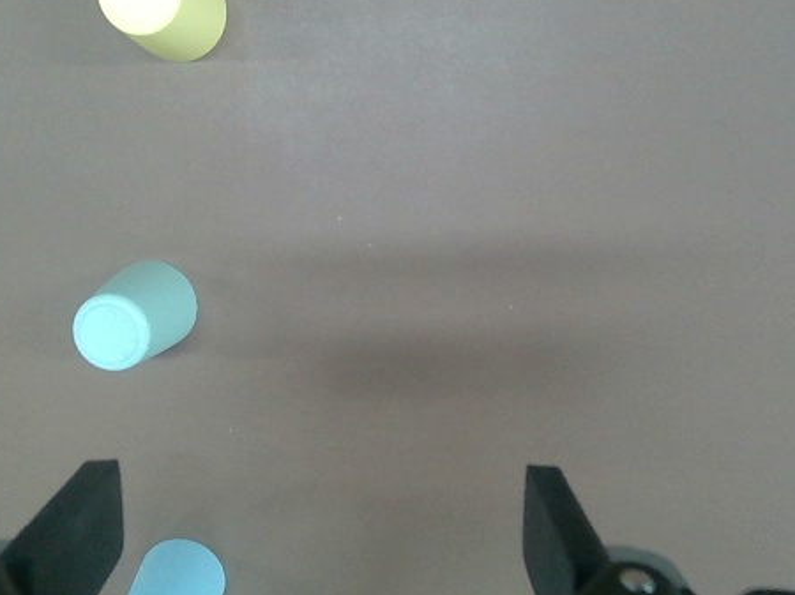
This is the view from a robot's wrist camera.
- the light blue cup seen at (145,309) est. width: 6.3 cm.
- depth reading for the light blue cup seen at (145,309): 48.5 cm.
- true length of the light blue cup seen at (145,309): 9.8 cm.
